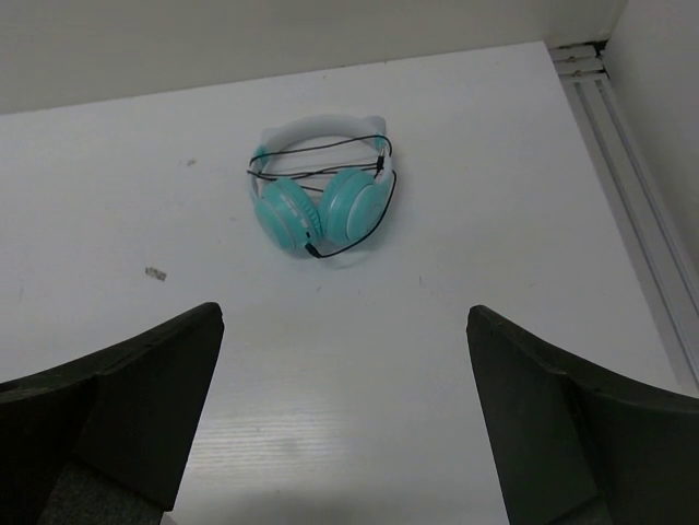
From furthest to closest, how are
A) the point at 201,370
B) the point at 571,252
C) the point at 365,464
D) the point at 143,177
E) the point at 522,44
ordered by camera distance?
the point at 522,44
the point at 143,177
the point at 571,252
the point at 365,464
the point at 201,370

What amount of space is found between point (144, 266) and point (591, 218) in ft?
1.77

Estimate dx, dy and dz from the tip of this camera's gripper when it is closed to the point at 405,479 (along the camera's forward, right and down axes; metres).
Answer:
(0.252, 0.050, 0.188)

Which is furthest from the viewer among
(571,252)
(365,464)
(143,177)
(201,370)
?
(143,177)

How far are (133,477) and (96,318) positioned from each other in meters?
0.49

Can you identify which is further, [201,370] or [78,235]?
[78,235]

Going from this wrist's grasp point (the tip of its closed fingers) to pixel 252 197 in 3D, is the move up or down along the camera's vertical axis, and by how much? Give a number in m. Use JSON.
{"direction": "up", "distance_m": 0.092}

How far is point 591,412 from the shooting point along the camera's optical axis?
2.75 inches

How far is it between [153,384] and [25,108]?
770 millimetres

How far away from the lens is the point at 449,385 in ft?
1.42

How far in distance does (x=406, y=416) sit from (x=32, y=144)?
2.166 feet

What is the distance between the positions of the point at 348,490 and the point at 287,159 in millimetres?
397

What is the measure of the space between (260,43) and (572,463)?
2.084ft

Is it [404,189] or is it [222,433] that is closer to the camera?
[222,433]

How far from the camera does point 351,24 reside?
0.57 meters

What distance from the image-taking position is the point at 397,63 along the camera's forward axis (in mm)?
633

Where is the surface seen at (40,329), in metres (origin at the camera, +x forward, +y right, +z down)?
(0.503, -0.378, 0.083)

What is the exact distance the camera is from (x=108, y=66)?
0.60 metres

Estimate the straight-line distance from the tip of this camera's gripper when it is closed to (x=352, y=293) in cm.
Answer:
33.7

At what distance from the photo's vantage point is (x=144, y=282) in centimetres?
51.7

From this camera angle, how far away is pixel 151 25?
546mm

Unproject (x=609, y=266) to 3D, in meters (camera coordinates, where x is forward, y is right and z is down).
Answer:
(0.471, 0.278, 0.008)

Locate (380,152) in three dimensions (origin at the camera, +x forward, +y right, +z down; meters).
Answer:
(0.532, 0.026, -0.132)

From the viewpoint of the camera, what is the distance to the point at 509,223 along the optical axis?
505 millimetres

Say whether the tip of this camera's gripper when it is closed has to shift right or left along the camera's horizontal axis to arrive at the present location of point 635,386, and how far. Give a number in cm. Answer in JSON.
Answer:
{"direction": "right", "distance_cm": 5.7}

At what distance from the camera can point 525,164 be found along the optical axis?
1.767 ft

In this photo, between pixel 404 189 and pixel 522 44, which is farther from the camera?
pixel 522 44
